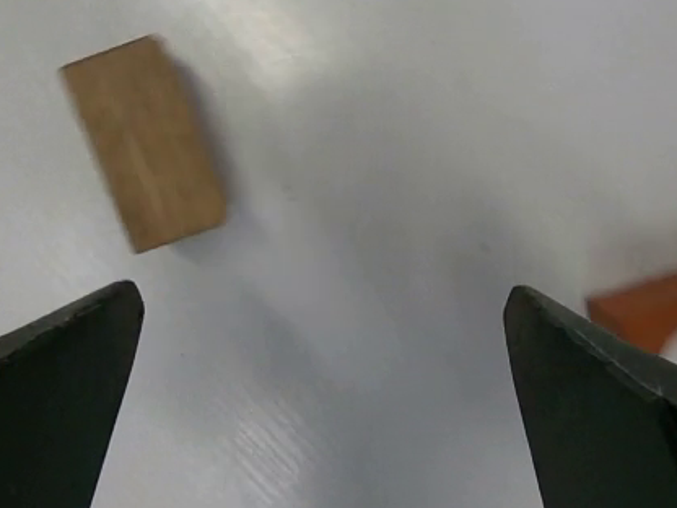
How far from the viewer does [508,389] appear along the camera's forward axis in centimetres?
26.1

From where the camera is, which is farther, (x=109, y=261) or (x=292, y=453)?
(x=292, y=453)

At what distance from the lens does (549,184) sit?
0.243 meters

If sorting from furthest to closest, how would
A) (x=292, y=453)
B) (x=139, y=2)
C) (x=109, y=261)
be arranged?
1. (x=292, y=453)
2. (x=109, y=261)
3. (x=139, y=2)

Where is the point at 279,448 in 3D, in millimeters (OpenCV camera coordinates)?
(-24, 78, 262)

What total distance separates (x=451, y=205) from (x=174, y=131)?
0.108 meters

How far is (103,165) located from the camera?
191mm

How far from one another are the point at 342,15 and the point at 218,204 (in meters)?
0.086

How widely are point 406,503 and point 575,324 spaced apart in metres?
0.181

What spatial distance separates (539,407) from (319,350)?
0.138 m

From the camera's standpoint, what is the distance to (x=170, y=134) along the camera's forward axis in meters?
0.189

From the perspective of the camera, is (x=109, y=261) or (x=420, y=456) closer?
(x=109, y=261)

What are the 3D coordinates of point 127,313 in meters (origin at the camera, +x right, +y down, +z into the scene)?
(-0.047, 0.013, 0.145)

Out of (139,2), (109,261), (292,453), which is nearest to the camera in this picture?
(139,2)

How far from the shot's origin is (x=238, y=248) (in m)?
0.244

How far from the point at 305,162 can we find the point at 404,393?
100 millimetres

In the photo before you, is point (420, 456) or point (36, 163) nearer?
point (36, 163)

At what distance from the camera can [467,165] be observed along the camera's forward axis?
0.240m

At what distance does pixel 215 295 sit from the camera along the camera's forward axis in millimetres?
248

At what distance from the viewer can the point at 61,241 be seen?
24.1 centimetres

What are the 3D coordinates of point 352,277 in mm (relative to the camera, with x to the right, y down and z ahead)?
(5, 9, 248)

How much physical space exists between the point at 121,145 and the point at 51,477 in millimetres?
108

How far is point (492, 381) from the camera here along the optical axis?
260 millimetres
